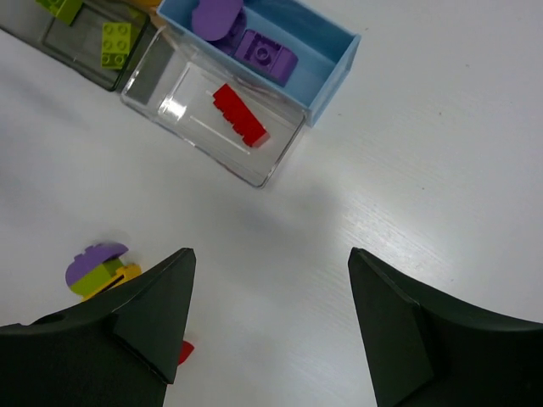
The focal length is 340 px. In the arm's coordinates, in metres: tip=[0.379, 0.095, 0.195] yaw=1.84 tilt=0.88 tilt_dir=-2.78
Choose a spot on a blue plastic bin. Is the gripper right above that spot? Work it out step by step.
Blue plastic bin: pixel (325, 47)
Where the gripper would land: (295, 230)
Error right in the picture: about 0.034 m
Error up in the picture: about 0.182 m
Picture right, in the arm's axes = (cos(yaw), sin(yaw)) = (cos(1.84), sin(1.84)) = (-0.266, 0.964)
Picture up, in the arm's axes = (-sin(yaw), cos(yaw)) = (-0.964, -0.266)
Move = error right * picture right + error up * picture up = 0.034 * (-0.266, 0.964) + 0.182 * (-0.964, -0.266) = (-0.184, -0.016) m
New position = tip + move = (0.379, 0.095) + (-0.184, -0.016) = (0.195, 0.079) m
Distance to move = sqrt((-0.184)^2 + (-0.016)^2) = 0.185 m
Lined up (within 0.02 m)? 0.185 >= 0.02, so no
